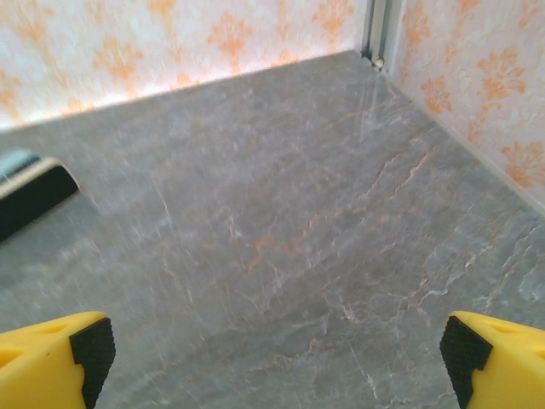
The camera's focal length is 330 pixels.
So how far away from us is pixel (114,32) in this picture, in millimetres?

Roughly 380 millimetres

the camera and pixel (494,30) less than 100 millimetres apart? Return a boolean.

False

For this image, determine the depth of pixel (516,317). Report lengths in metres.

Roughly 0.201 metres

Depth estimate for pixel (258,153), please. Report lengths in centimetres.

Roughly 32.2 centimetres

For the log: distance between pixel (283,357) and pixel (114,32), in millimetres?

Roughly 390 millimetres

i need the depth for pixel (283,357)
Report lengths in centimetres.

Roughly 19.6 centimetres

